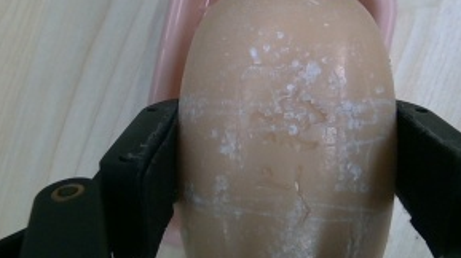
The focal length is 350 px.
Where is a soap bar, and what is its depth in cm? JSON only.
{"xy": [287, 99], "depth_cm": 7.6}
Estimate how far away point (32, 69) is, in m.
0.17
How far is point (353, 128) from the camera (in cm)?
7.7
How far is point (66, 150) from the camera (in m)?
0.17
